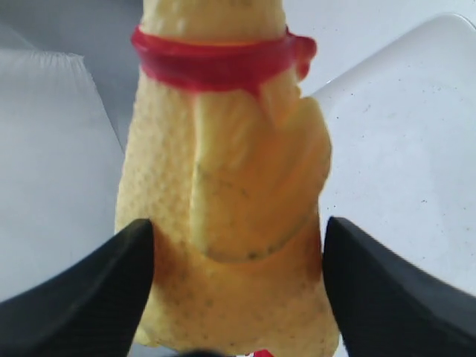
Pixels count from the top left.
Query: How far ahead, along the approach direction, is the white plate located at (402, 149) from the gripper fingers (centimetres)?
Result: 20.7 centimetres
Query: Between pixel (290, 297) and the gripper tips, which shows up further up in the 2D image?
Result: the gripper tips
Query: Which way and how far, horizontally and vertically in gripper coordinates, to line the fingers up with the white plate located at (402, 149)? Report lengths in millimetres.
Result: 144 millimetres to the right and 31 millimetres down
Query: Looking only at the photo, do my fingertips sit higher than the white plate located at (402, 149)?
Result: no
